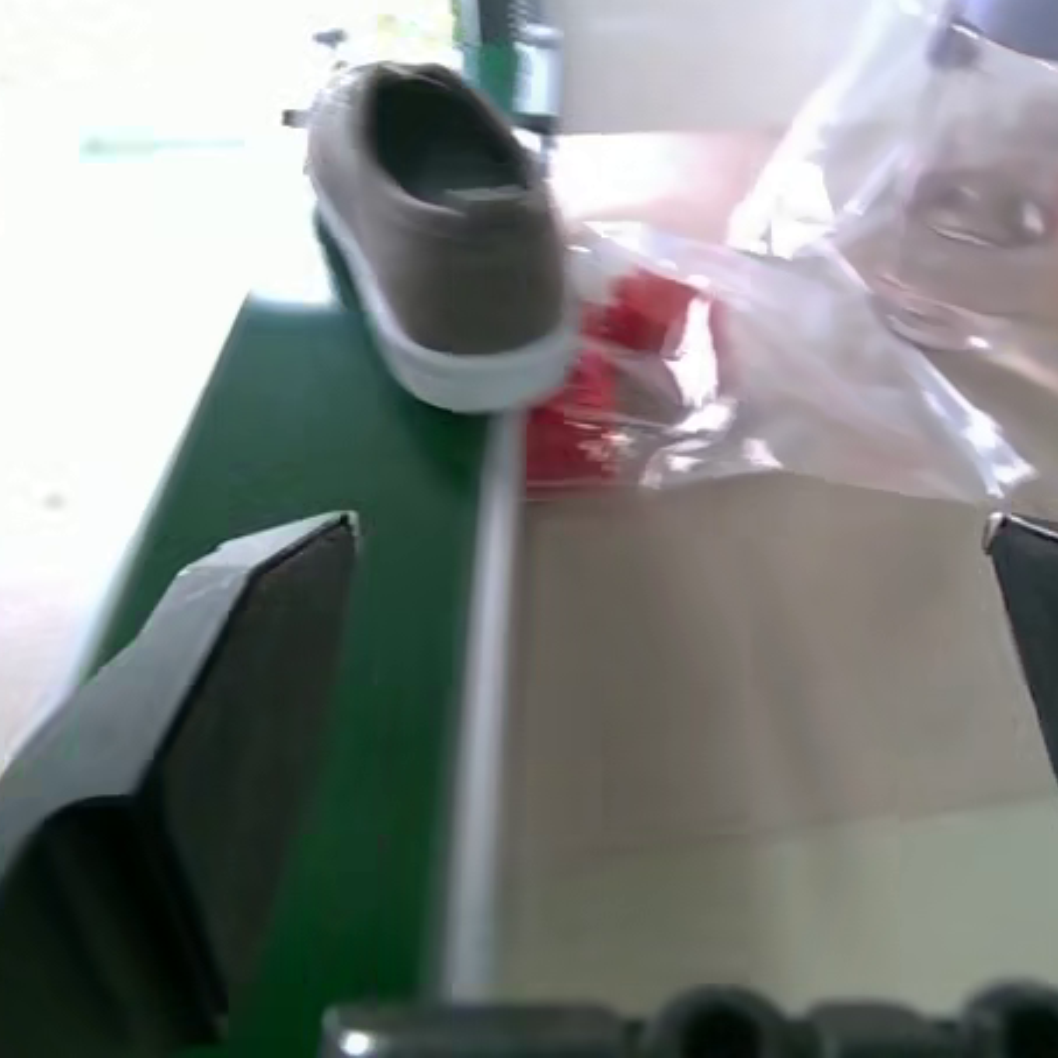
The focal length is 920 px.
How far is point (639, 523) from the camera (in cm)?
30.6
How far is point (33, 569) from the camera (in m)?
0.289
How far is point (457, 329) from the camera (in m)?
0.231
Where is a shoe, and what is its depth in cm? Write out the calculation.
Position in the image: (441, 220)
Edge pixels: (370, 67), (528, 404)
Size in the image = √((528 - 370)² + (404 - 67)²) = 372 px
Real size ≈ 9.3 cm
Distance = focal length × real size / size in the image = 920 × 9.3 / 372 = 23.0 cm
